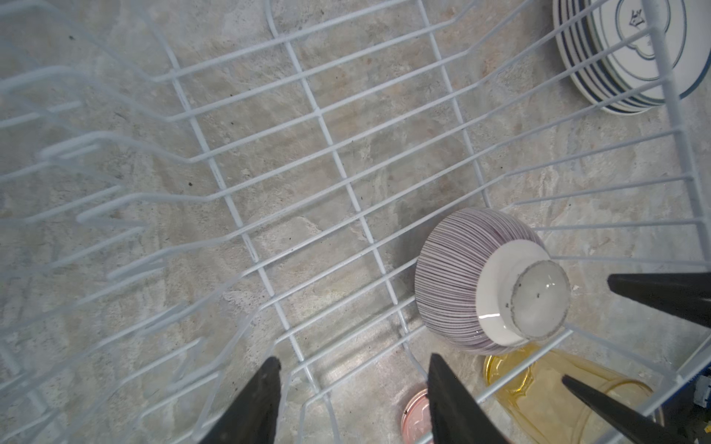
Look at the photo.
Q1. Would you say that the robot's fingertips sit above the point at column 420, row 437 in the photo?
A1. yes

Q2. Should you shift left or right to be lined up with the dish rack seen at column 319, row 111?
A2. left

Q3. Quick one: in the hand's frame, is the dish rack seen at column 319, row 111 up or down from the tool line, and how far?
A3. up: 7.8cm

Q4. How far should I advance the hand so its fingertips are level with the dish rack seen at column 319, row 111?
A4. ~13.4cm

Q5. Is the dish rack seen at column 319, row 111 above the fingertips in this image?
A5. yes

